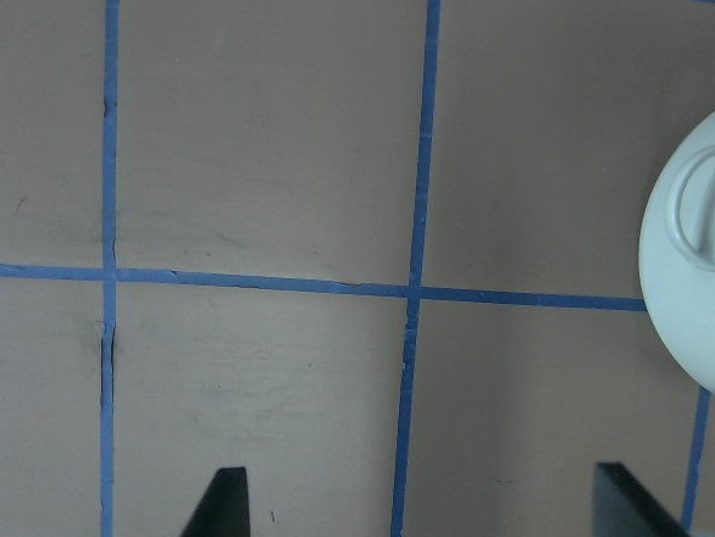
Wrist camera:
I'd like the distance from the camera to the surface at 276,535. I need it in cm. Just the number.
47.1
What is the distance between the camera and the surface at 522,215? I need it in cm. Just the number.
43.6
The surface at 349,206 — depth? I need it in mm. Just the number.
440
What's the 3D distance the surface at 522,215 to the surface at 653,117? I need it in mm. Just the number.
123
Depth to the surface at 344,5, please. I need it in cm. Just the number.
42.4
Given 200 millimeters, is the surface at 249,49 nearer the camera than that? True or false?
False.
